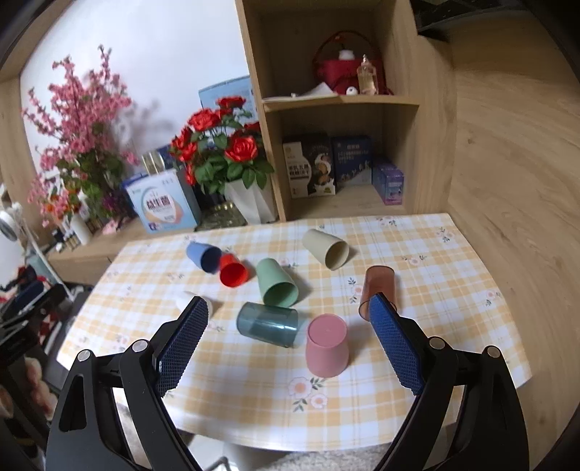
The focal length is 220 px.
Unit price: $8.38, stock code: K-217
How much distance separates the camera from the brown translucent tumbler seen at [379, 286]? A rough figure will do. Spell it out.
Thirty-six centimetres
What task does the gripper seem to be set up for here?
Picking up or sorting cups
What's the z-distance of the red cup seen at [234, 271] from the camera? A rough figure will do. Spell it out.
Fifty-one centimetres
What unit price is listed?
The listed unit price is $8.38.
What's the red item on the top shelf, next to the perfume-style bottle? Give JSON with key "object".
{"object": "handbag"}
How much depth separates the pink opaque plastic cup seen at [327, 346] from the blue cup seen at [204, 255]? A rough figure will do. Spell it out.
Twenty-eight centimetres
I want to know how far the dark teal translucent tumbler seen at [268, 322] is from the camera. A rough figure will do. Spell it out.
Thirty-four centimetres
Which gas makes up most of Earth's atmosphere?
Nitrogen
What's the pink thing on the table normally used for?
Holding drinks
